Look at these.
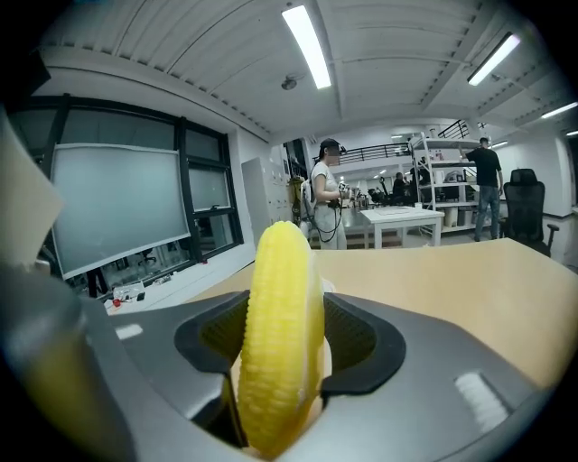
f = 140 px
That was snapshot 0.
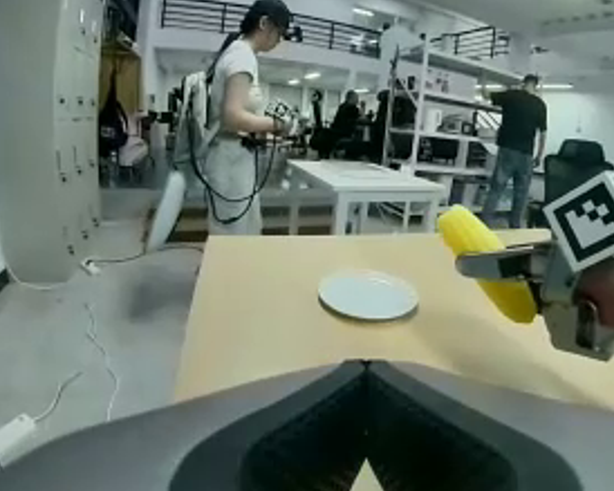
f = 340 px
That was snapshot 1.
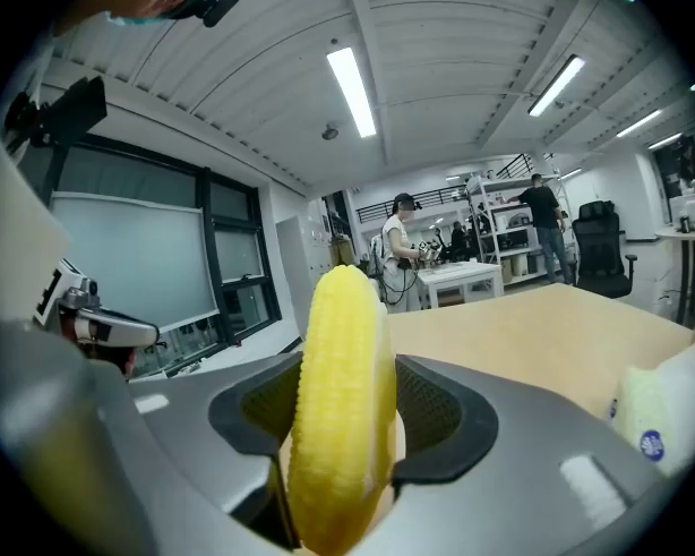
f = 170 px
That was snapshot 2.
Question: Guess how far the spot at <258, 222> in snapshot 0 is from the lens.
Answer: Depth: 2.2 metres.

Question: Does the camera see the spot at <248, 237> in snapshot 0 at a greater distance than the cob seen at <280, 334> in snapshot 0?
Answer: Yes.

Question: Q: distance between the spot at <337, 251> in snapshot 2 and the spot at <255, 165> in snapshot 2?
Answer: My estimate is 2.3 metres.

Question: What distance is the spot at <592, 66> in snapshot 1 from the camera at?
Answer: About 3.8 metres from the camera.

